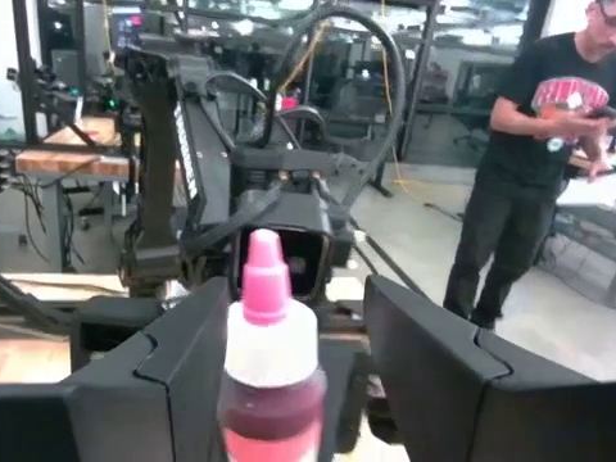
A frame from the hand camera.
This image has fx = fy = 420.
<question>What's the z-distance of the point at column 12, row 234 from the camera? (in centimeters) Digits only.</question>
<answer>240.9</answer>
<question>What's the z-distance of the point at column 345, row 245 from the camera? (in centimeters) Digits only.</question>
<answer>20.1</answer>
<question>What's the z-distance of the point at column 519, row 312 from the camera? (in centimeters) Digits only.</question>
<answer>268.4</answer>
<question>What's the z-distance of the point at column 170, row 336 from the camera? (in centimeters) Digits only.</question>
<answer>7.0</answer>
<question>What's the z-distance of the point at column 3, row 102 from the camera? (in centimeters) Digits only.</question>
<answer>207.3</answer>
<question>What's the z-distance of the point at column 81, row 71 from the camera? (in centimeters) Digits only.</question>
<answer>245.9</answer>
